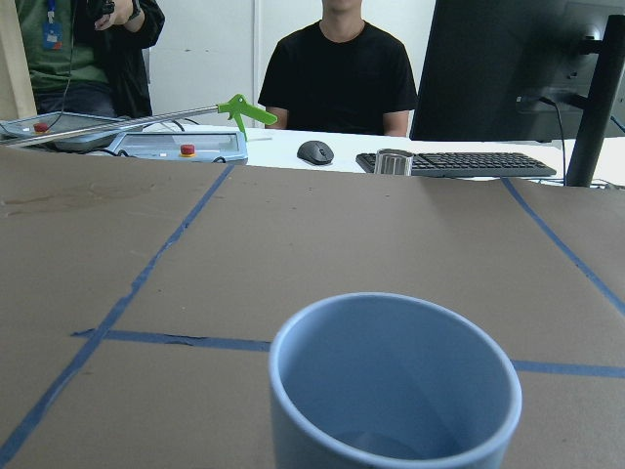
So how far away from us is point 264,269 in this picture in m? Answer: 0.401 metres
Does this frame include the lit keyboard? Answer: Nope
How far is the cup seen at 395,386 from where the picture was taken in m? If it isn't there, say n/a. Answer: 0.185 metres
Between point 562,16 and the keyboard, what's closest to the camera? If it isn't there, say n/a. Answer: Point 562,16
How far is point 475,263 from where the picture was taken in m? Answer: 0.429 metres
